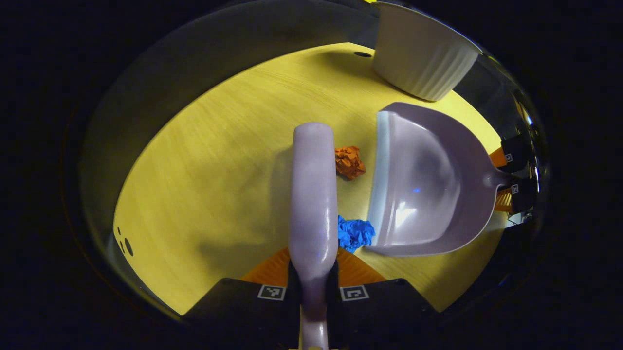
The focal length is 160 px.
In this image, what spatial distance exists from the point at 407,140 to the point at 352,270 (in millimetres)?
191

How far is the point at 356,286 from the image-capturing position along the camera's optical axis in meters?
0.065

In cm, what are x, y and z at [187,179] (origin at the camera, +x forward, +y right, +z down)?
(16.3, -16.8, 0.1)

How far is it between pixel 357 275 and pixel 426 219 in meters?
0.133

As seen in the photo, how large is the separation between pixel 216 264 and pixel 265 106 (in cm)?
25.1

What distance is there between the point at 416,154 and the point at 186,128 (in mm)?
364

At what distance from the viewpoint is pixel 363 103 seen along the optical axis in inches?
7.88

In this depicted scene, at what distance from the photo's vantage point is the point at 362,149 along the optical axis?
6.97 inches

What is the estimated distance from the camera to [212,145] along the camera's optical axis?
17.8 cm

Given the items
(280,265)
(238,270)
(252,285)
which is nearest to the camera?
(252,285)

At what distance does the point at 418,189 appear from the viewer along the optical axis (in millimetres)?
160

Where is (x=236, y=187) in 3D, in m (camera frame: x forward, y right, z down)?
(0.161, -0.084, 0.012)

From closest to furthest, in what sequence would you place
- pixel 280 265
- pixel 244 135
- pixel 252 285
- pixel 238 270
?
pixel 252 285 < pixel 280 265 < pixel 238 270 < pixel 244 135

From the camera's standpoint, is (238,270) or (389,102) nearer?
(238,270)

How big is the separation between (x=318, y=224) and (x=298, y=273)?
0.043 meters

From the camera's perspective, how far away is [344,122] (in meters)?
0.187

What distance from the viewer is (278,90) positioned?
0.210 meters

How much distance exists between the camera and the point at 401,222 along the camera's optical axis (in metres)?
0.149

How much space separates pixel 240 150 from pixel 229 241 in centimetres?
12.4

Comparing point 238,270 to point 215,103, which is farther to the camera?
point 215,103

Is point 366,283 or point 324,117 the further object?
point 324,117

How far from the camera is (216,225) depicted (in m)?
0.147

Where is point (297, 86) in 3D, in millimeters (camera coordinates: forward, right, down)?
(210, -23, -169)
